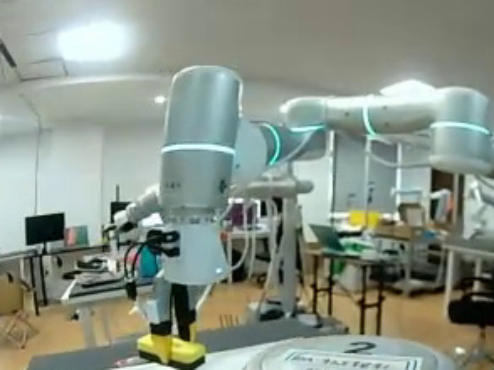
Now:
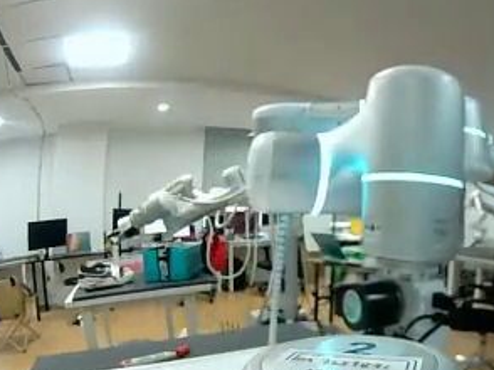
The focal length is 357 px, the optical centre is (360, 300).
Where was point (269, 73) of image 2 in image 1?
[267, 64]
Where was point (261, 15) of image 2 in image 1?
[258, 7]
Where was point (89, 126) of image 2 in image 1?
[86, 120]
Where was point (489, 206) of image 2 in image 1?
[489, 197]
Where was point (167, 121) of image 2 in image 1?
[162, 113]
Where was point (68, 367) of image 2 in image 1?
[63, 368]
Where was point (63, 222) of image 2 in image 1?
[60, 217]
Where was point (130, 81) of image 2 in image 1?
[125, 74]
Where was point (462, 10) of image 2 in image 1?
[462, 2]
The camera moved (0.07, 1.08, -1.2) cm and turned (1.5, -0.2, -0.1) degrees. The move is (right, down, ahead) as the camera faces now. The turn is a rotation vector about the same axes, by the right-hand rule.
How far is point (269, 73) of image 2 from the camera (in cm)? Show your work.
Match in image 1: (267, 64)
Lens distortion: too large to triangulate
Estimated depth ≈ 309.6 cm
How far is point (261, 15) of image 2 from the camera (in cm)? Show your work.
Match in image 1: (258, 7)
Lens distortion: too large to triangulate
Estimated depth ≈ 200.2 cm
